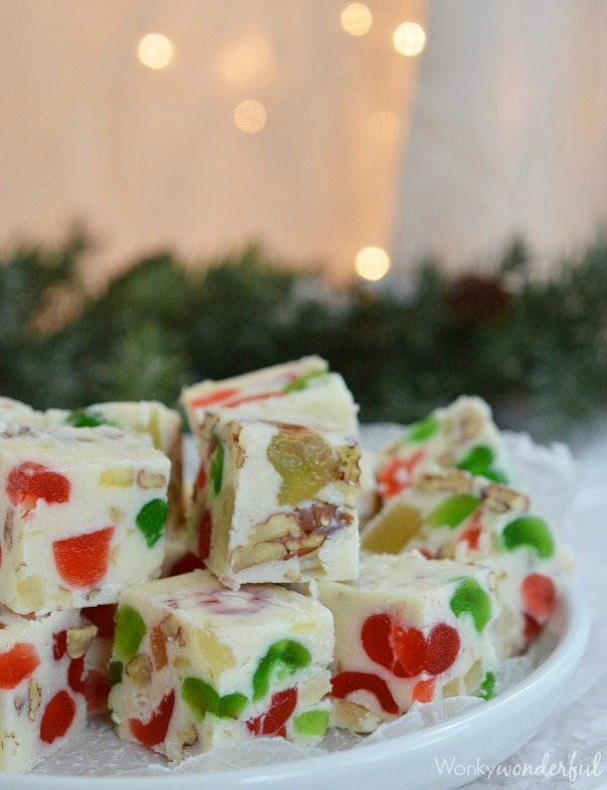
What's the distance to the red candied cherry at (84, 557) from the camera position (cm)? Approx. 26.5 cm.
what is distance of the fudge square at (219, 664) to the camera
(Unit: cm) Approx. 25.0 cm.
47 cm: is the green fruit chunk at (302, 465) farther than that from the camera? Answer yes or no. No.
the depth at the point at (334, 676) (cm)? Approx. 27.3 cm.
